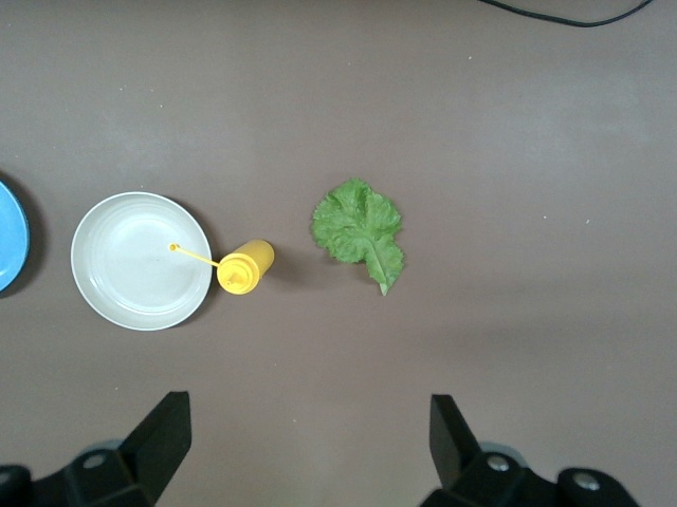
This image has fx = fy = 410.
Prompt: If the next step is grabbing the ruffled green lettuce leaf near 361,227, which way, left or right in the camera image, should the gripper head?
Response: right

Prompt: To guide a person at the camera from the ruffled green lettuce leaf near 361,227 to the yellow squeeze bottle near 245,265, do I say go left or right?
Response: left

